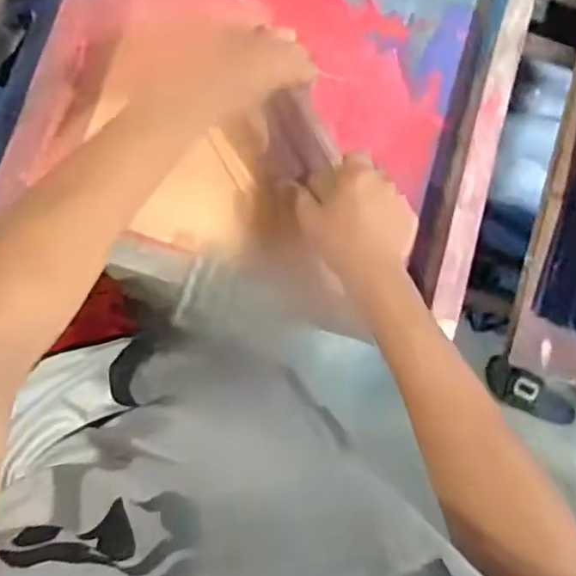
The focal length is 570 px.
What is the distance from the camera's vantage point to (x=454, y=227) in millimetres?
565

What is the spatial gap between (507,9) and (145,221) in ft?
1.41

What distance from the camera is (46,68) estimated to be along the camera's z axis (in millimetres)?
508

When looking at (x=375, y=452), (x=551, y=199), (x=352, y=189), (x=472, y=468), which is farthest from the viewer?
(x=551, y=199)

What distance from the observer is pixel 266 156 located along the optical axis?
518mm

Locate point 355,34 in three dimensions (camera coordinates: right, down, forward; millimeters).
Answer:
(73, -272, 572)

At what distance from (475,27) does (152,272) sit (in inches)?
16.98

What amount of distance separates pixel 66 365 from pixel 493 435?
0.39 meters

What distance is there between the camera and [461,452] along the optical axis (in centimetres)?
42.7

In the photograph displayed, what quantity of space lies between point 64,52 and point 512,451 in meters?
0.51

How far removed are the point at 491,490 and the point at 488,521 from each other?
0.71 inches

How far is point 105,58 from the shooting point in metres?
0.53

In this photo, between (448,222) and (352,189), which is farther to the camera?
(448,222)

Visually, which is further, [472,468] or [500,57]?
[500,57]

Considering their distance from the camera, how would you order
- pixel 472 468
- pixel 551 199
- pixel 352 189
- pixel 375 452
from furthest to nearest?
1. pixel 551 199
2. pixel 375 452
3. pixel 352 189
4. pixel 472 468

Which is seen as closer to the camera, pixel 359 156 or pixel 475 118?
pixel 359 156

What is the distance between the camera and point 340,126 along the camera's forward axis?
0.58m

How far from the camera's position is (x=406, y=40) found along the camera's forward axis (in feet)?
1.91

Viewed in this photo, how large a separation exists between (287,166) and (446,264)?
183mm

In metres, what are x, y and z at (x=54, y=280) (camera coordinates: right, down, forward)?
(-0.145, -0.007, 0.348)

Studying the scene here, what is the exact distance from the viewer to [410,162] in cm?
59.7

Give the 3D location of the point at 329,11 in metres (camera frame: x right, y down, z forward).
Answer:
(0.045, -0.295, 0.563)

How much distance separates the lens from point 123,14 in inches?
20.43
